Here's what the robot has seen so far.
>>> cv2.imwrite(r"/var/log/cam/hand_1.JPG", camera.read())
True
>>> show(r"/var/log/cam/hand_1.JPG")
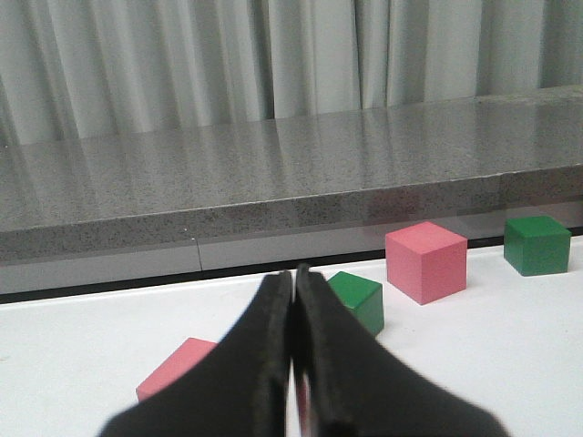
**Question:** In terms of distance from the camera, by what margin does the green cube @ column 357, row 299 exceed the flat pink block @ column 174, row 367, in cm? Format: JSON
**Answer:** {"value_cm": 7.5}

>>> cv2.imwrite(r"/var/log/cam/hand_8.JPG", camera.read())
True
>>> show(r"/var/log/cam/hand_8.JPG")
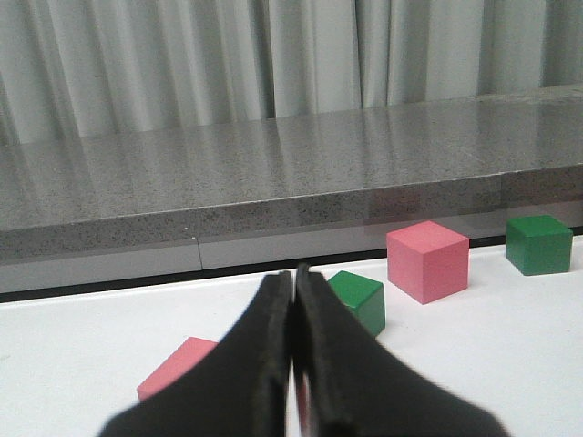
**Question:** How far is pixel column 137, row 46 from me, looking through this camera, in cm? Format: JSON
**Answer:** {"value_cm": 106.8}

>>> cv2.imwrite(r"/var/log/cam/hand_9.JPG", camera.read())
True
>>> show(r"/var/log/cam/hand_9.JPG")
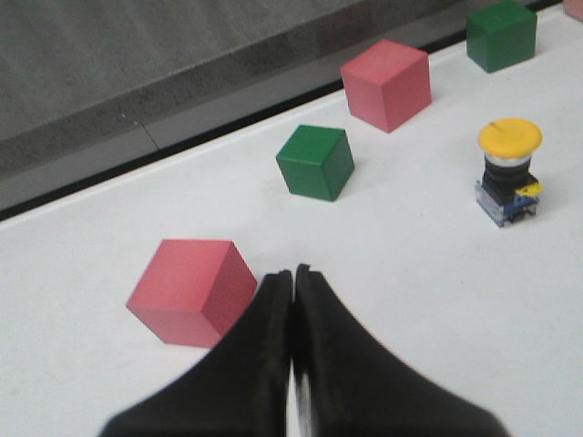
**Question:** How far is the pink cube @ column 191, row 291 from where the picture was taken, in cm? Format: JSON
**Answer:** {"value_cm": 30.3}

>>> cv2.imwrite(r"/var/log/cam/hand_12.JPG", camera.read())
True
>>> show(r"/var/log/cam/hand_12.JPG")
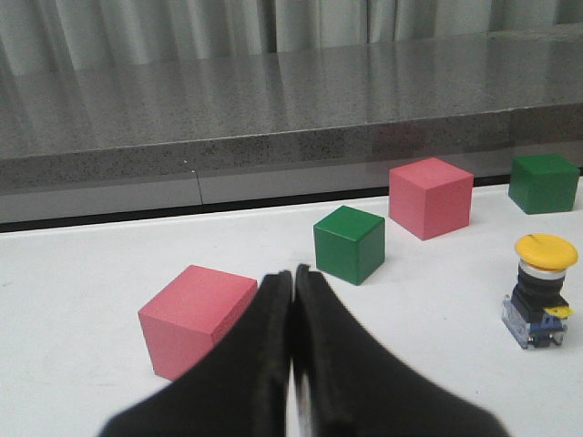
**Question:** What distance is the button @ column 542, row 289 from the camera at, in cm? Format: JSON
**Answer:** {"value_cm": 30.9}

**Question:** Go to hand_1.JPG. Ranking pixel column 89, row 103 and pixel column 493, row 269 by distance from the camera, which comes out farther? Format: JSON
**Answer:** {"value": "pixel column 89, row 103"}

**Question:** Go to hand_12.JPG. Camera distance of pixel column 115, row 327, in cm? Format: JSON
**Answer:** {"value_cm": 38.8}

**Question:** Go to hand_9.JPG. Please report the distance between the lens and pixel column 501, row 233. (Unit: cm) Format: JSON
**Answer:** {"value_cm": 33.3}

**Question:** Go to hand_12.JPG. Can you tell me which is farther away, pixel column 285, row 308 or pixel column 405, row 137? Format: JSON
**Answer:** {"value": "pixel column 405, row 137"}

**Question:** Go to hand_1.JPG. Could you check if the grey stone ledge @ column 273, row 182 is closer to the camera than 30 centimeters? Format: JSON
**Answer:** {"value": false}

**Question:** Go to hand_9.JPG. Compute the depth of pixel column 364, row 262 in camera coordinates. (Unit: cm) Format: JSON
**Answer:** {"value_cm": 35.0}

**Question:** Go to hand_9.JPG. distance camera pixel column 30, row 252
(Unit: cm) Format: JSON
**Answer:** {"value_cm": 48.7}

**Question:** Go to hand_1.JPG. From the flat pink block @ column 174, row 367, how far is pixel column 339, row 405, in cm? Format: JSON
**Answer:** {"value_cm": 29.5}

